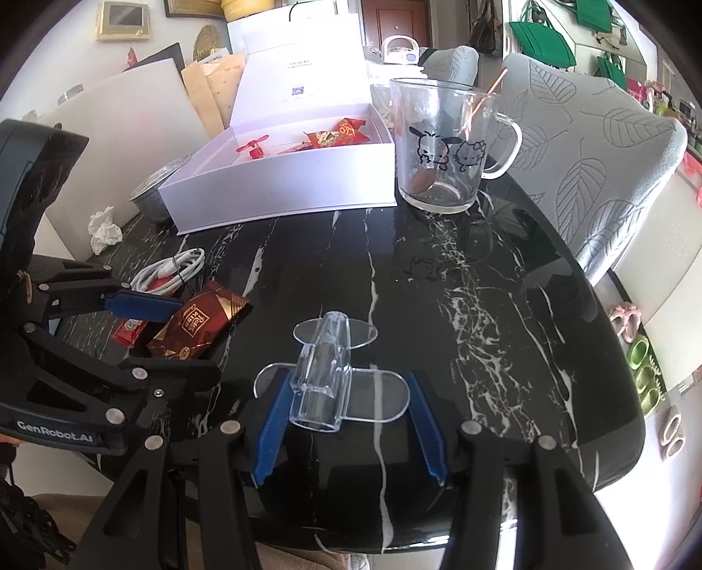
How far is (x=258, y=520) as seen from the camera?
0.082m

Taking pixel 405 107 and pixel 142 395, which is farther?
pixel 405 107

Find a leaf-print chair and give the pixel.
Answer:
[584, 153]

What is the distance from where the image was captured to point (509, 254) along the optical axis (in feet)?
0.596

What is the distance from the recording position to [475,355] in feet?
0.431

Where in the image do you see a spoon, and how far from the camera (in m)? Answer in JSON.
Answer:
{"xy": [472, 117], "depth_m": 0.145}

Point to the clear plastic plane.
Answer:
(326, 381)

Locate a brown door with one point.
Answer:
(392,18)

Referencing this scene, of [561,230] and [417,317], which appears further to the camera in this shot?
[561,230]

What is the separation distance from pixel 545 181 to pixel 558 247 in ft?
0.796

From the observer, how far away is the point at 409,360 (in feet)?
0.441

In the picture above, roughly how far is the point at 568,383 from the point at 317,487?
5.74 inches

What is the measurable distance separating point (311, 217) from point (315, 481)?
19.7 cm

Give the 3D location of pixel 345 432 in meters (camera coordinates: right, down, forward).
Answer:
(-0.002, 0.068, 0.112)

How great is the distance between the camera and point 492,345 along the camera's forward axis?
0.134 meters

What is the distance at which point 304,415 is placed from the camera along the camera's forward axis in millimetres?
97

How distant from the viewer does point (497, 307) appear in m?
0.151

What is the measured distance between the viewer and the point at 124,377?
7.3 cm

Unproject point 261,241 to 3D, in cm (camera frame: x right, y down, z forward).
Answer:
(-7.3, -3.6, 21.3)

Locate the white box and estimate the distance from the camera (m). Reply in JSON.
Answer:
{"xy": [280, 188], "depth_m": 0.215}

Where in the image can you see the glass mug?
[443,144]

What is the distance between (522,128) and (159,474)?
61.6 centimetres

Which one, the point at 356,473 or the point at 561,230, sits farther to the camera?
the point at 561,230
